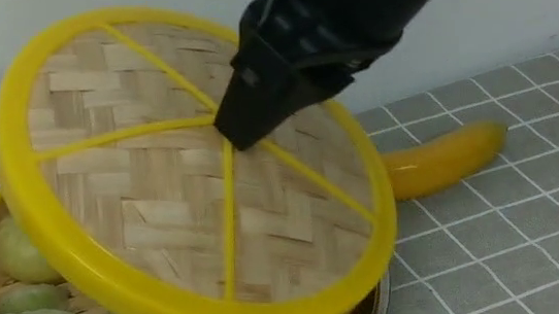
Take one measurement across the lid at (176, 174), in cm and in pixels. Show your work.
Actual size ~ 19.2 cm
Edges: (13, 64), (361, 300)
Size in the image = sqrt((361 - 13)**2 + (300 - 64)**2) = 420 px
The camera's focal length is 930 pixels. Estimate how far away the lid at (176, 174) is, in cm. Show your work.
Depth = focal length * actual size / size in the image = 930 * 19.2 / 420 = 42.5 cm
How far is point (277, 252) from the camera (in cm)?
42.4
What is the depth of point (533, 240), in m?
0.671
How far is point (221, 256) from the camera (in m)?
0.408
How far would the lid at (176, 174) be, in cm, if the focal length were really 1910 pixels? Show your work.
Depth = focal length * actual size / size in the image = 1910 * 19.2 / 420 = 87.3 cm
